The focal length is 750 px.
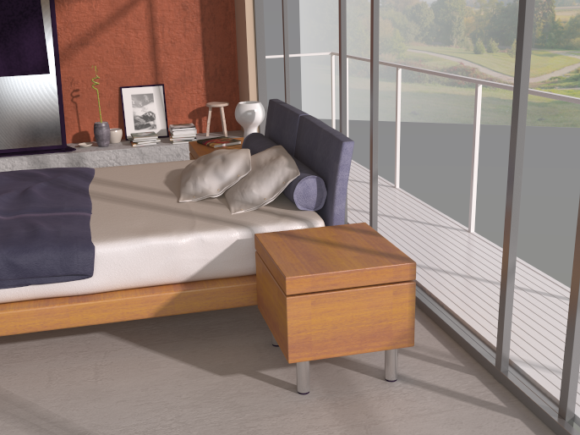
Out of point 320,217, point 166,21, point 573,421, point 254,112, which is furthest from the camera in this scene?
point 166,21

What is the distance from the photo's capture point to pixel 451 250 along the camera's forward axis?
15.7 feet

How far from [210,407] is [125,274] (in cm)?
83

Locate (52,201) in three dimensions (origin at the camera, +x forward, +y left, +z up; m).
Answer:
(4.20, 1.34, 0.09)

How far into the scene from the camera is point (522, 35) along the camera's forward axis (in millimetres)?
2875

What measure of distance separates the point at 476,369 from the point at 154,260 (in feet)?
5.21

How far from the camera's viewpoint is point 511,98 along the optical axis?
23.0 m

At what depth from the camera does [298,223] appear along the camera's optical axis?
3.76 meters

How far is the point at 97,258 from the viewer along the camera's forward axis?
353 centimetres

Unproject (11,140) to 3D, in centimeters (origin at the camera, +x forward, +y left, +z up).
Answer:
(728, 272, 75)

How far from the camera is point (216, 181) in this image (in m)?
4.28

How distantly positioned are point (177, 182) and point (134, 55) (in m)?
3.59

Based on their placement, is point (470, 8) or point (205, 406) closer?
point (205, 406)

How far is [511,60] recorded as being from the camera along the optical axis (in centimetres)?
2276

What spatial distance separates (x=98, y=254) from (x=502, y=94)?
837 inches

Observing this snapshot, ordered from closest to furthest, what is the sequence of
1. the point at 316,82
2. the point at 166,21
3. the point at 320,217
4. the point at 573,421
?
1. the point at 573,421
2. the point at 320,217
3. the point at 166,21
4. the point at 316,82

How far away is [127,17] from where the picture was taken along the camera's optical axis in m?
7.71

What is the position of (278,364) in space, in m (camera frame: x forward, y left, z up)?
(3.50, 0.05, -0.69)

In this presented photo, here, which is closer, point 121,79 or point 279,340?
point 279,340

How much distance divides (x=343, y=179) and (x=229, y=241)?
67cm

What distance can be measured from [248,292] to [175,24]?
16.0 feet

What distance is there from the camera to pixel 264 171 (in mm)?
4111

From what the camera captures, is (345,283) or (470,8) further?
(470,8)
